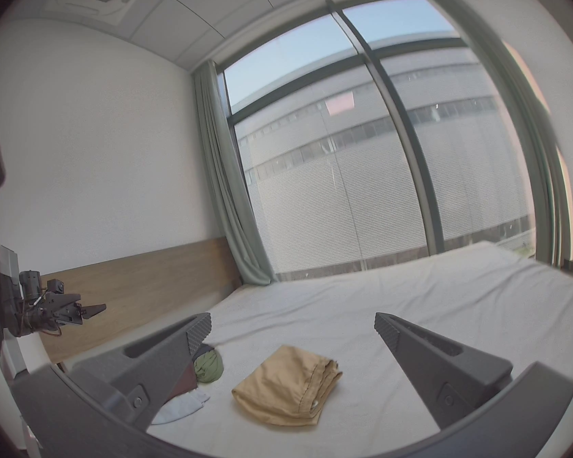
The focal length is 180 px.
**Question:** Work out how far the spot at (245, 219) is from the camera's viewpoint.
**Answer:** Approximately 1.45 m.

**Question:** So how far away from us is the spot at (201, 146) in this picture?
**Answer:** Approximately 1.56 m.

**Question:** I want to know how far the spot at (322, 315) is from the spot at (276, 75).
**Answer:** Approximately 2.05 m.

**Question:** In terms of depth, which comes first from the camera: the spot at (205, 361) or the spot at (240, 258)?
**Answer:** The spot at (205, 361).

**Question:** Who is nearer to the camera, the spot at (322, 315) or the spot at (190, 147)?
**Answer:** The spot at (322, 315).

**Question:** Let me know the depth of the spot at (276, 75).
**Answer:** Approximately 1.41 m.

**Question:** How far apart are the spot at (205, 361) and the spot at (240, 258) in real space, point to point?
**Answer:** Approximately 0.97 m.

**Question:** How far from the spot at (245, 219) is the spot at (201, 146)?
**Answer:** Approximately 0.90 m.

